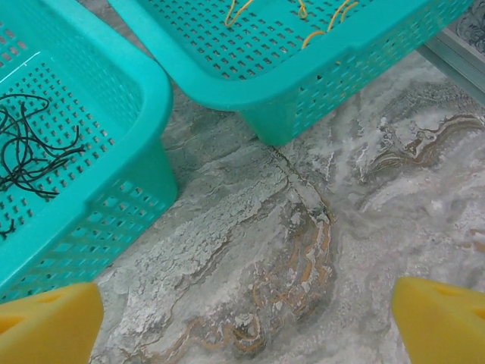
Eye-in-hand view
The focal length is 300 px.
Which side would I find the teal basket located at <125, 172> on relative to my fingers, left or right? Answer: left
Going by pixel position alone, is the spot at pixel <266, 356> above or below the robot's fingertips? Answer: Below.
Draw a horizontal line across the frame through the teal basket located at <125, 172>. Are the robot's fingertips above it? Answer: No.
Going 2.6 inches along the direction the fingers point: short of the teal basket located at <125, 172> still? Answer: No.
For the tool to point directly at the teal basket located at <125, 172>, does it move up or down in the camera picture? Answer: up
